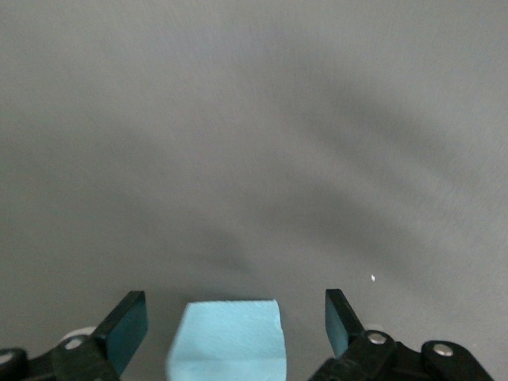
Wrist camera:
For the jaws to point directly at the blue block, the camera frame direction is down.
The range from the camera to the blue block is 17 centimeters.
